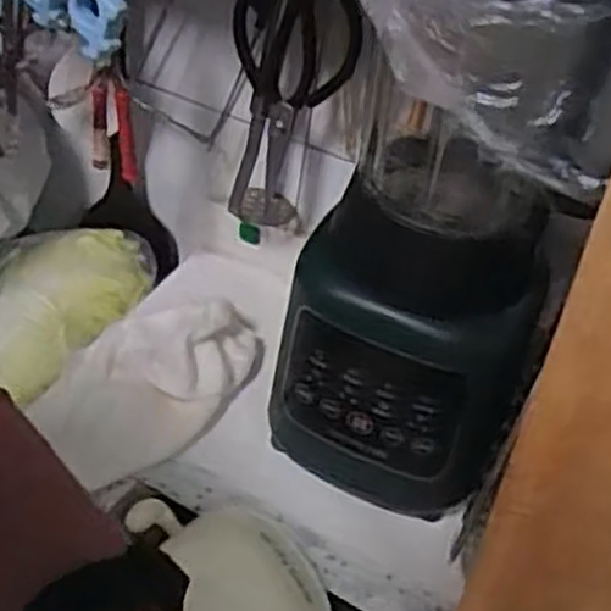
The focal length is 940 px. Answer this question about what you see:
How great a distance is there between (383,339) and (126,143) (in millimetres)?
300

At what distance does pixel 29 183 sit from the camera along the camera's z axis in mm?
876

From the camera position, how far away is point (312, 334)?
627mm

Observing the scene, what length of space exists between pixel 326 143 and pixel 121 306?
24.5 centimetres

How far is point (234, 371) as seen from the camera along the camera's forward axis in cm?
75.7

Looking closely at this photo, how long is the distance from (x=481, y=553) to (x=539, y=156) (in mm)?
223

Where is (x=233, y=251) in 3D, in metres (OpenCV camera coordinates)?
(-0.070, -0.052, 0.902)

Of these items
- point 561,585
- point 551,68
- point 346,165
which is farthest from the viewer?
point 346,165

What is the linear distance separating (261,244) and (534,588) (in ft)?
1.480

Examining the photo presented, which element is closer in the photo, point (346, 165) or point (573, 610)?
point (573, 610)

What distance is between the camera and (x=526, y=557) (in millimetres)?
527

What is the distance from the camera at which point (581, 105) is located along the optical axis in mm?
450

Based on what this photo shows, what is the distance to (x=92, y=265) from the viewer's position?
88.4 centimetres

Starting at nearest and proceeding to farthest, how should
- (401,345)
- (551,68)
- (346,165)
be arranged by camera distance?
(551,68) < (401,345) < (346,165)

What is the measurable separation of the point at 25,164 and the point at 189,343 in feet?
0.879

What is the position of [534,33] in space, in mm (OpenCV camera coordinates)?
(107, -127, 435)

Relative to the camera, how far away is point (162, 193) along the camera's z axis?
91.5 cm

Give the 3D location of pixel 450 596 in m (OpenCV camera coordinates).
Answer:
(0.096, 0.192, 0.634)

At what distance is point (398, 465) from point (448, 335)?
0.114 metres

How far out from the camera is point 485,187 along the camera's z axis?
0.622 metres

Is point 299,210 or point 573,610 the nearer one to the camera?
point 573,610

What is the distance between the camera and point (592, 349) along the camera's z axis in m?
0.444

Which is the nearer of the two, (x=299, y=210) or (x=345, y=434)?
(x=345, y=434)
